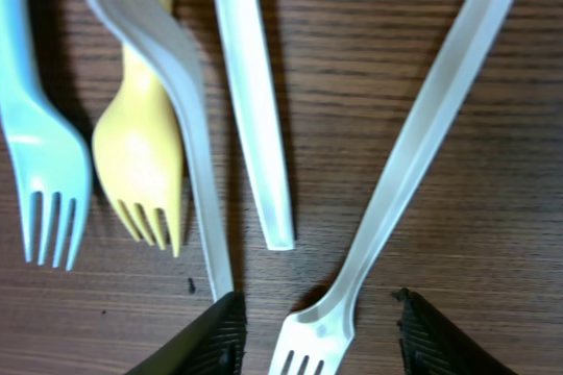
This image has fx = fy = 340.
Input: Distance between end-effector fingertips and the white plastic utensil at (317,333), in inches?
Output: The white plastic utensil at (317,333) is 1.5 in away.
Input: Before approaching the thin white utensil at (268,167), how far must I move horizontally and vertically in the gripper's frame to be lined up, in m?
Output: The alignment correction needed for the thin white utensil at (268,167) in the gripper frame is 0.016 m to the left and 0.035 m up.
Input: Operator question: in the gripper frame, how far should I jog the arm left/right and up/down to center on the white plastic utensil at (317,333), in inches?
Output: The sideways and vertical offset from the gripper's axis to the white plastic utensil at (317,333) is 0.1 in to the left and 1.3 in down.
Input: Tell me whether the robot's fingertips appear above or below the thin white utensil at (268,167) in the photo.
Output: The robot's fingertips appear below the thin white utensil at (268,167) in the photo.
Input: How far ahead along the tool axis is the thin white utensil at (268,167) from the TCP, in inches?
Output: Around 0.8 in forward.
